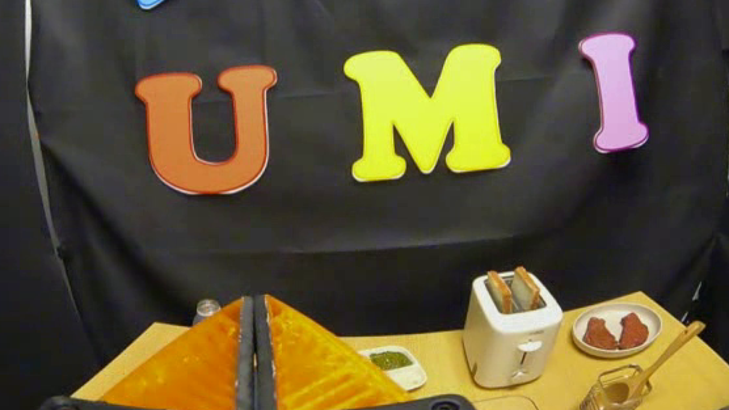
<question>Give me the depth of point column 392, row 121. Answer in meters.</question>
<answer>Measured from the camera, point column 392, row 121 is 0.800 meters away.</answer>
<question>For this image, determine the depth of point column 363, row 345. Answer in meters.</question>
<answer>Point column 363, row 345 is at a depth of 0.730 meters.</answer>
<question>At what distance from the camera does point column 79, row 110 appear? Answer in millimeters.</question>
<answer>The estimated depth of point column 79, row 110 from the camera is 768 millimeters.</answer>
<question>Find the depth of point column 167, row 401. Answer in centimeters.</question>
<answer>The distance between the lens and point column 167, row 401 is 8.3 centimeters.</answer>
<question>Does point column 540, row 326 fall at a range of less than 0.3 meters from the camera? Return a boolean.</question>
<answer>false</answer>
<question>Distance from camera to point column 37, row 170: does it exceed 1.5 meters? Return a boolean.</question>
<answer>false</answer>
